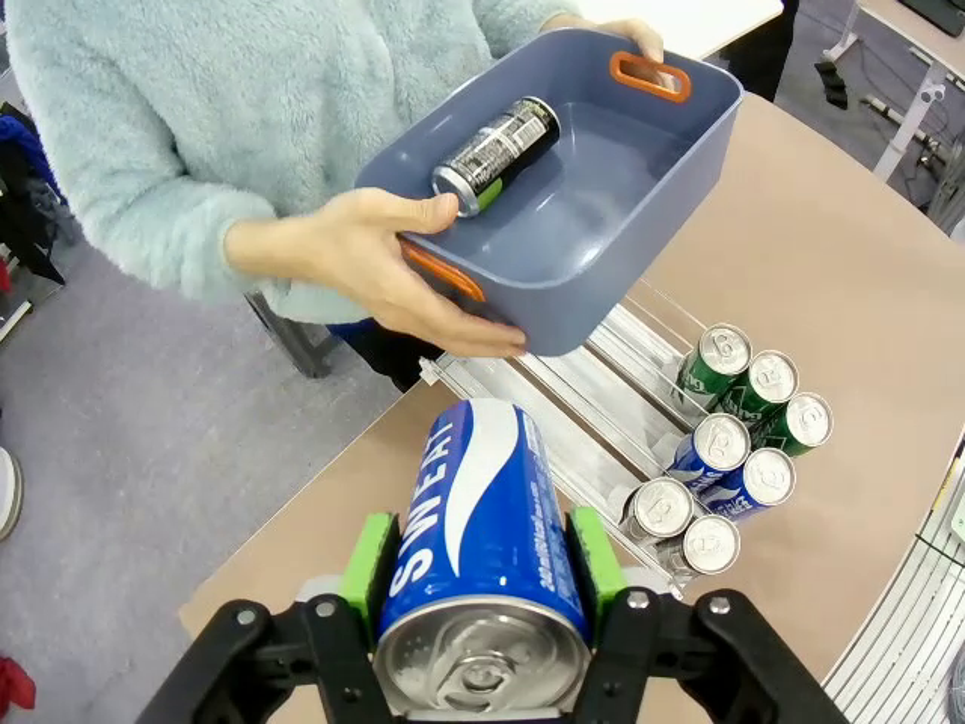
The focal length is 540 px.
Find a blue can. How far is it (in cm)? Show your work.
Location: (478, 506)
Opposite edges: (397, 559), (569, 559)
Size in the image = 569 - 397 = 172 px
True size ~ 4.1 cm
Depth = focal length * true size / size in the image = 540 * 4.1 / 172 = 12.9 cm
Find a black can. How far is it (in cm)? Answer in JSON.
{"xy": [498, 147], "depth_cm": 44.0}
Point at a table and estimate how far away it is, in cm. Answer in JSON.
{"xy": [861, 257], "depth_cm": 65.4}
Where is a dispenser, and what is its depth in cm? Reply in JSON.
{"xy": [596, 404], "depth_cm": 60.5}
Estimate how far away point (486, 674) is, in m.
0.103
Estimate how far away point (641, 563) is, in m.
0.533
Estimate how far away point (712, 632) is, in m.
0.091
